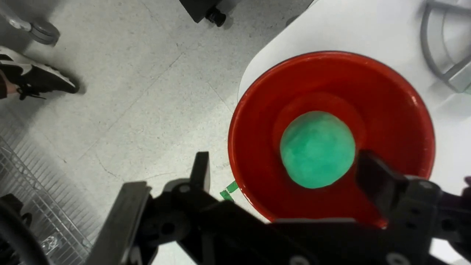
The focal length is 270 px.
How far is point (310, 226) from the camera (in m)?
0.095
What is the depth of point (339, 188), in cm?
25.2
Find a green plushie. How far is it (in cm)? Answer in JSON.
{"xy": [318, 141], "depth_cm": 20.8}
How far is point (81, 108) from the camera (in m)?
0.913
